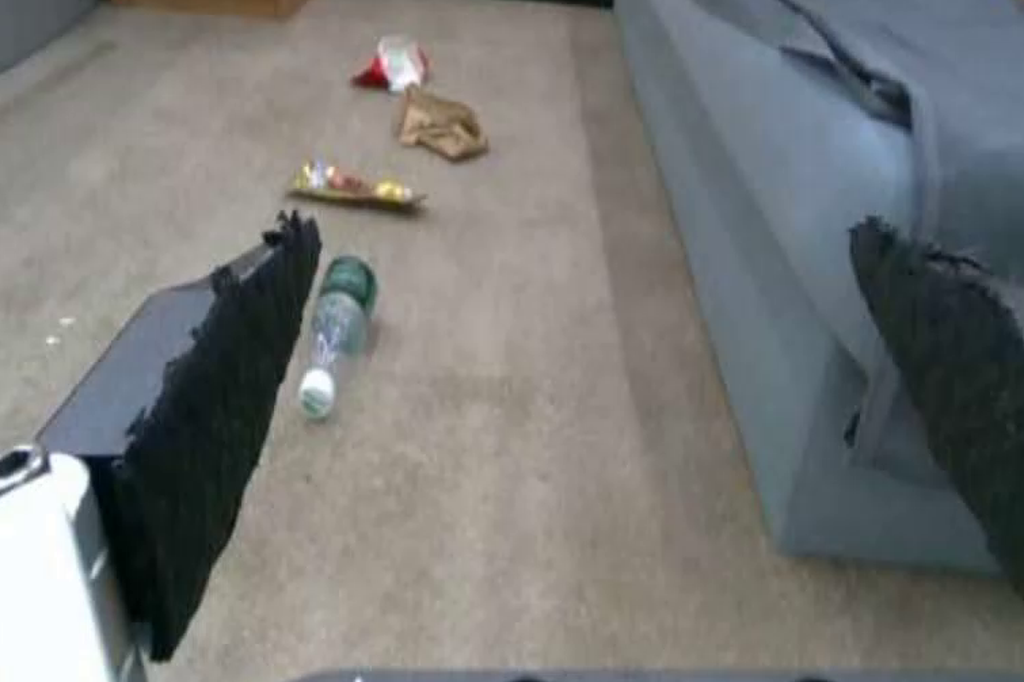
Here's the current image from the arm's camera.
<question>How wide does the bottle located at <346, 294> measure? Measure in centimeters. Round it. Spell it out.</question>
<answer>five centimetres</answer>
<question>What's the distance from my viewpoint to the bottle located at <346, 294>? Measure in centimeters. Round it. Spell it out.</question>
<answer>sixty-nine centimetres</answer>
